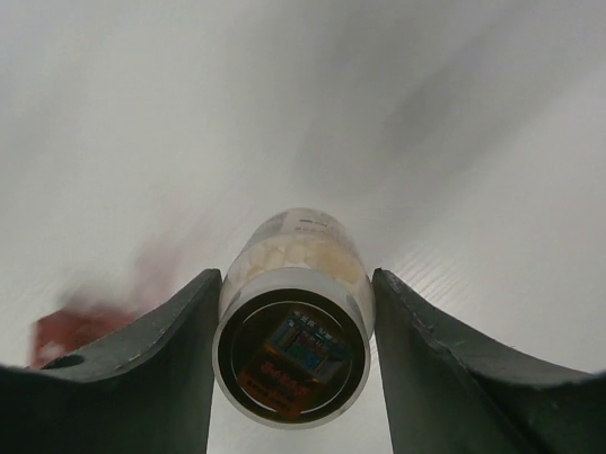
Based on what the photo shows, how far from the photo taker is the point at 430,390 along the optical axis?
7.8cm

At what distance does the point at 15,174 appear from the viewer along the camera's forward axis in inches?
11.66

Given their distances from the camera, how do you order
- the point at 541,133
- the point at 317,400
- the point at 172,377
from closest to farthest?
the point at 172,377 → the point at 317,400 → the point at 541,133

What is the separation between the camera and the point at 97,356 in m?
0.08

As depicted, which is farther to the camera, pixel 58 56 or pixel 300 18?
pixel 58 56

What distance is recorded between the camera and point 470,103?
243 millimetres

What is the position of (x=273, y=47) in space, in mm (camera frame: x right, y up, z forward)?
(-17, 104, 256)

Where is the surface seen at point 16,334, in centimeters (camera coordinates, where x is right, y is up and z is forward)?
(-20.8, -7.8, 31.6)

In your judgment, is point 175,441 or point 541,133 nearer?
point 175,441

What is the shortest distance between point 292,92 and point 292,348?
180 millimetres

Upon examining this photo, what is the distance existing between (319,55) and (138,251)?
0.17m

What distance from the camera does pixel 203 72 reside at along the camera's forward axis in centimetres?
26.4

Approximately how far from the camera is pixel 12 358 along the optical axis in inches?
12.60

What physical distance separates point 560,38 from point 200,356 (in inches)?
9.55

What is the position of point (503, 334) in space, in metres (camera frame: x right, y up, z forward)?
(0.118, -0.063, 0.259)

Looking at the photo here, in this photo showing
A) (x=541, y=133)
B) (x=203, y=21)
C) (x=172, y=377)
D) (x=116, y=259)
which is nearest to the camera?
(x=172, y=377)

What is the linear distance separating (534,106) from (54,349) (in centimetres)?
32.5

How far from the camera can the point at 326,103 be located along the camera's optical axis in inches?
10.06

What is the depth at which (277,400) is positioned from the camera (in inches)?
4.74

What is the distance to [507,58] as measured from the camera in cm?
23.7

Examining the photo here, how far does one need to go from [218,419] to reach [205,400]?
206mm

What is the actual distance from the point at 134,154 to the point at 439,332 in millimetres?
242

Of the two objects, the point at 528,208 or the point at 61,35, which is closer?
the point at 528,208
